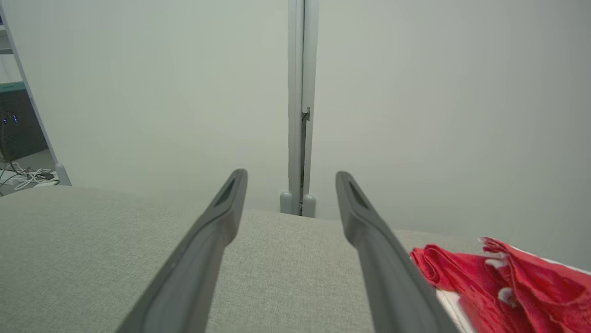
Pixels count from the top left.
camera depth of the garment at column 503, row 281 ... 230 mm.
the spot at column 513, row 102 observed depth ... 467 mm.
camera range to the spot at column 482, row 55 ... 450 mm.
